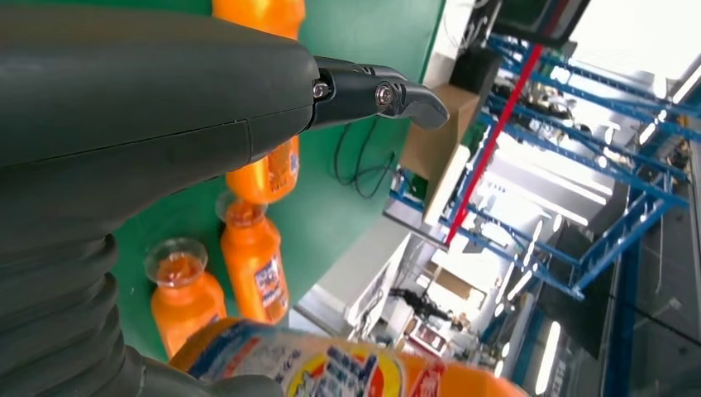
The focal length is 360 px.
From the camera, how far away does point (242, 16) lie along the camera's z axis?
0.955 ft
